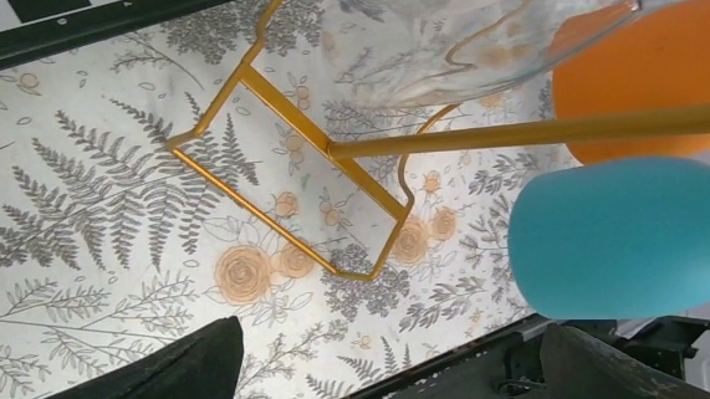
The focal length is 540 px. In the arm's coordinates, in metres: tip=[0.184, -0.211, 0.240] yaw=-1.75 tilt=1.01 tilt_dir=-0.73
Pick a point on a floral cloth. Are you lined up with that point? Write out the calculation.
Floral cloth: pixel (62, 251)
Where the gripper would land, going straight down: (157, 281)
Error right in the picture ≈ -0.049 m
Error up in the picture ≈ 0.019 m
Picture right, in the arm's axes = (cos(yaw), sin(yaw)) = (cos(-1.75), sin(-1.75)) = (-0.178, -0.984)
Picture up, in the arm's axes = (-sin(yaw), cos(yaw)) = (0.984, -0.178)
Move = error right * picture right + error up * picture up = -0.049 * (-0.178, -0.984) + 0.019 * (0.984, -0.178) = (0.027, 0.045) m
Target = tip + move = (0.184, -0.211) + (0.027, 0.045) = (0.211, -0.166) m
Distance to move = sqrt(0.027^2 + 0.045^2) = 0.052 m
Lined up (within 0.02 m)? 0.052 >= 0.02, so no
